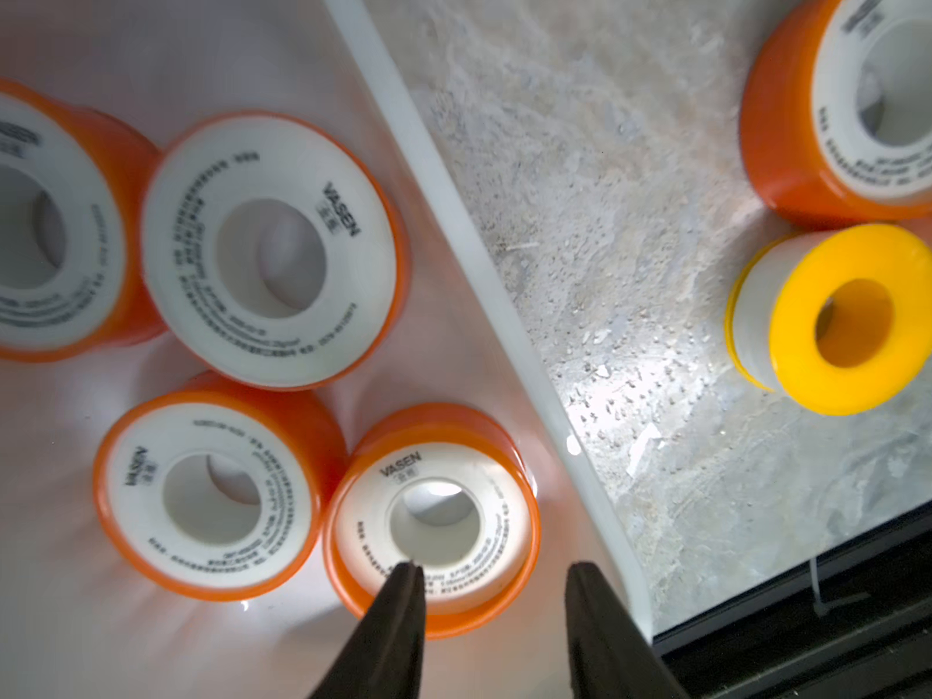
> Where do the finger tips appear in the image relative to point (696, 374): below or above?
below
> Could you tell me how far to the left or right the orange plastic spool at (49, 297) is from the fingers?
0.128 m to the left
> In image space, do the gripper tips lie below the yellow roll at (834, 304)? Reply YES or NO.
YES
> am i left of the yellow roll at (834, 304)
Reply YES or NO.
YES
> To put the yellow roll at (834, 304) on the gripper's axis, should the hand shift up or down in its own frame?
up
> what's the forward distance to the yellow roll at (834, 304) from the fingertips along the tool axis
0.068 m
